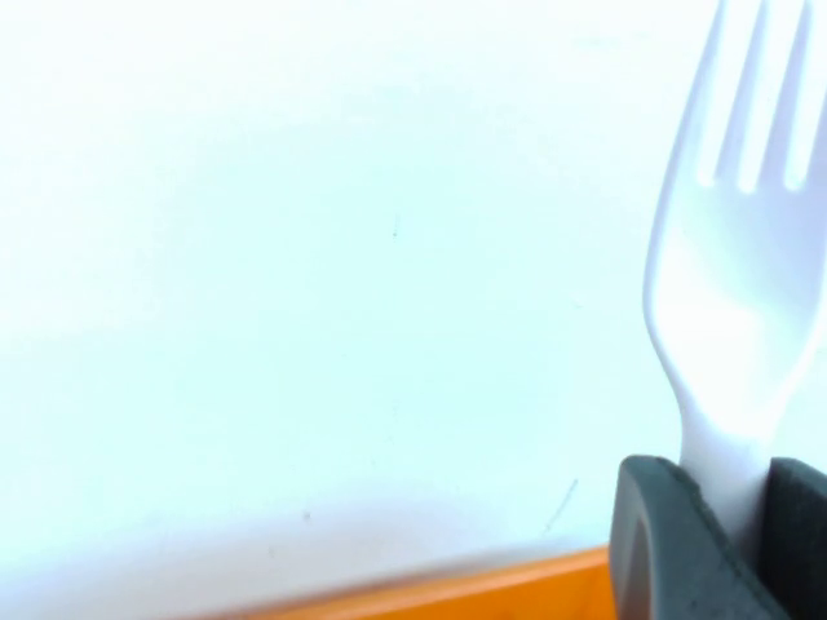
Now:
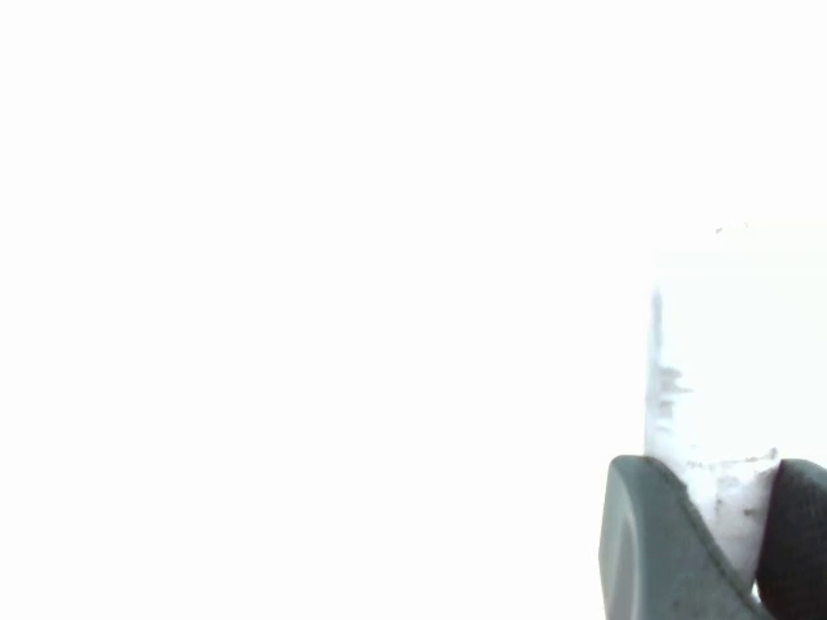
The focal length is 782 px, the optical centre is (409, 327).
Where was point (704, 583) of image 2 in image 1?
on the gripper
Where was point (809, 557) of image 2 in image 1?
on the gripper
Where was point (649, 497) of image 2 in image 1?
on the gripper
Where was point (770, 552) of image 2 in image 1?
on the gripper
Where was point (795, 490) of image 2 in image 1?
on the gripper
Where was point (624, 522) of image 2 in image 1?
on the gripper
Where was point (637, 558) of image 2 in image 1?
on the gripper
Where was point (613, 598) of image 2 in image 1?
on the gripper
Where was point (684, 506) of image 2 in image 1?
on the gripper
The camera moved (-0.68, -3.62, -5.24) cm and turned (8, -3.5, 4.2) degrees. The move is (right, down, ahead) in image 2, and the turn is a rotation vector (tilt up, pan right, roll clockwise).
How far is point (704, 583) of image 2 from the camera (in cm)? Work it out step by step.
Match in image 1: it moves with the camera, so can't triangulate
Depth ≈ 7.9 cm
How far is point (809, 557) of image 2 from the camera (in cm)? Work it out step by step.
Match in image 1: it moves with the camera, so can't triangulate
Depth ≈ 10.0 cm
